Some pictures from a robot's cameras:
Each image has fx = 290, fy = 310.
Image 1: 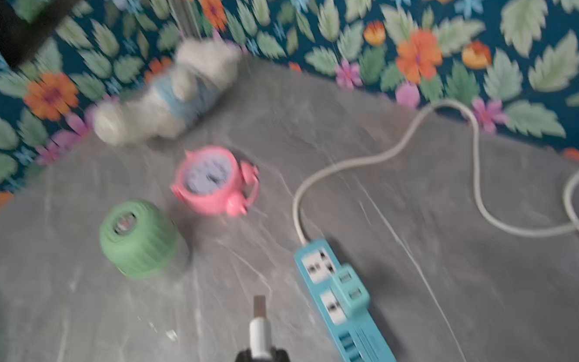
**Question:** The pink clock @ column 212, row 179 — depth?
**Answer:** 0.487 m

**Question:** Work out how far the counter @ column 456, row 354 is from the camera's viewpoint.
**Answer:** 0.343 m

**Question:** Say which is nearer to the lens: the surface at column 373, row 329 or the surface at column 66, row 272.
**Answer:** The surface at column 373, row 329

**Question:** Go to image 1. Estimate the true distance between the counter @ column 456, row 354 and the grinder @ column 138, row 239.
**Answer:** 0.390 m

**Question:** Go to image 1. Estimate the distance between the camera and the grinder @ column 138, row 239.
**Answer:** 0.340 m

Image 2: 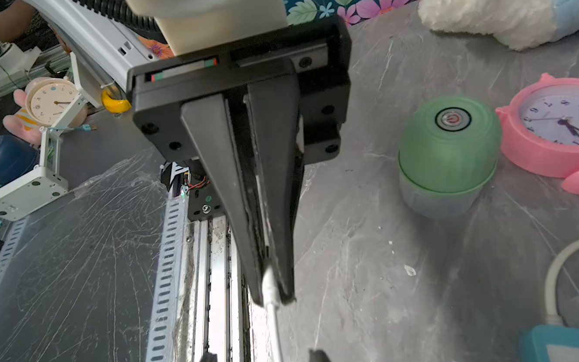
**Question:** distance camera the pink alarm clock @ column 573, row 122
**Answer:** 0.360 m

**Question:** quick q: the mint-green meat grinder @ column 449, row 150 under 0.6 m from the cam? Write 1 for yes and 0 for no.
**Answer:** 1

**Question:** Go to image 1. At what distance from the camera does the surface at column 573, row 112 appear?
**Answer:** 0.434 m

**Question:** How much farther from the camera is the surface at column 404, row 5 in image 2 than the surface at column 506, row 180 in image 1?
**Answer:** 0.202 m

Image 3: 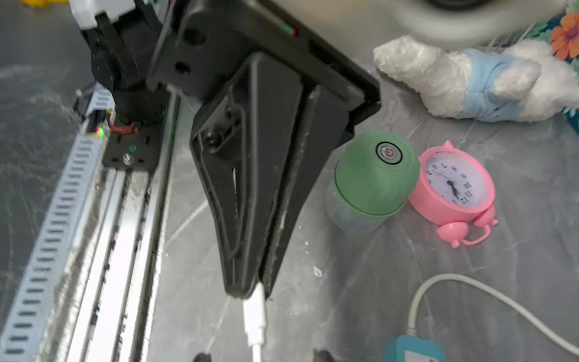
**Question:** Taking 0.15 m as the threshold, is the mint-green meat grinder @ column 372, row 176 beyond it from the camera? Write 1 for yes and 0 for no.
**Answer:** 1

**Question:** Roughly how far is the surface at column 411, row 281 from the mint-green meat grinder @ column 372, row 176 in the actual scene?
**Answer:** 0.151 m

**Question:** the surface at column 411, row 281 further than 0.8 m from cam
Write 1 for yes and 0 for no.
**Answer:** 0

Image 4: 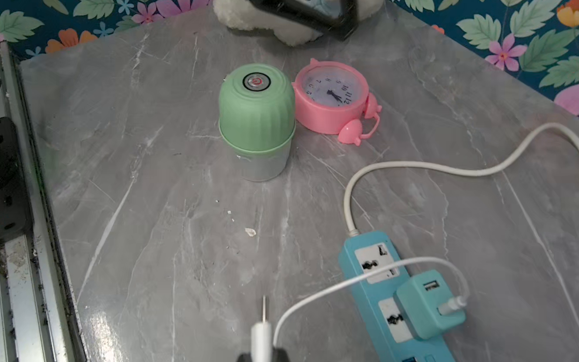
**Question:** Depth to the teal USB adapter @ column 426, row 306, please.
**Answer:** 0.235 m

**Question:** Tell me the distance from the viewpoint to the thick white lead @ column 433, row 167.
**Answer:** 0.416 m

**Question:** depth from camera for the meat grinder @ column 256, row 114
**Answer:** 0.297 m

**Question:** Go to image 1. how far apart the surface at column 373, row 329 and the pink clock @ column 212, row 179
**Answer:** 0.314 m

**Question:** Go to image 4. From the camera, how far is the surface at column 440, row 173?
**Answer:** 0.415 m

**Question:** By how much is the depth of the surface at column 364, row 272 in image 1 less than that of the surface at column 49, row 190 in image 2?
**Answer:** 0.143 m

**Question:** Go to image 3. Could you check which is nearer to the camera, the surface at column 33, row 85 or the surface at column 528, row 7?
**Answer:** The surface at column 528, row 7

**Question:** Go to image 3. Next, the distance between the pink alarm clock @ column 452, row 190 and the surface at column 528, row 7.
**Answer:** 0.402 m

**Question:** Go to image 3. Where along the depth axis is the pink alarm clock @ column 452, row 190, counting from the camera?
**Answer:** 0.438 m

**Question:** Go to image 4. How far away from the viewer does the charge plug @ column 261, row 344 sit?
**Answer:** 0.085 m

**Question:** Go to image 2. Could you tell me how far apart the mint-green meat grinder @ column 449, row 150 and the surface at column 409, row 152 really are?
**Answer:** 0.034 m

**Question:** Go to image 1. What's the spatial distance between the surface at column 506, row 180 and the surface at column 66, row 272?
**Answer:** 0.712 m

